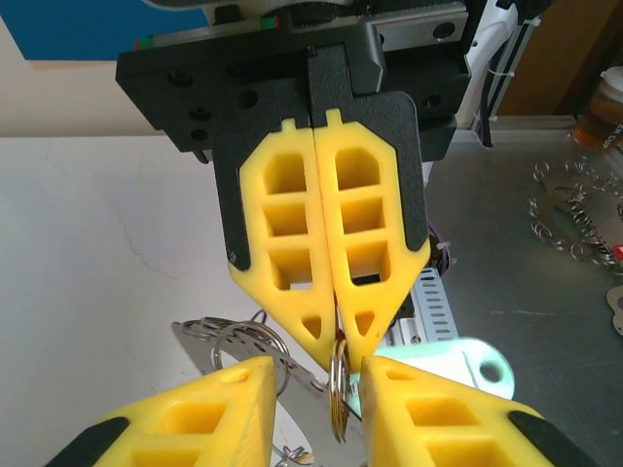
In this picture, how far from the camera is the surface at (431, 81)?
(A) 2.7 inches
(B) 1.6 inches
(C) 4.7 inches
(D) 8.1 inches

C

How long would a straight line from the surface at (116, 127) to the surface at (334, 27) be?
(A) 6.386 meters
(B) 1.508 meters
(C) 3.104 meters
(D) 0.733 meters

D

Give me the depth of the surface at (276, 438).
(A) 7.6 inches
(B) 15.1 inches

B

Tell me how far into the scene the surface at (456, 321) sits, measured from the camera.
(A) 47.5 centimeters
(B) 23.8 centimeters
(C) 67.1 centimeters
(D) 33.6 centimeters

A

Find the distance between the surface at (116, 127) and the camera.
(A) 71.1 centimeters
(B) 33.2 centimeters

A

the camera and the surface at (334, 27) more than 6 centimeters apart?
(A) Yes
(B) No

A

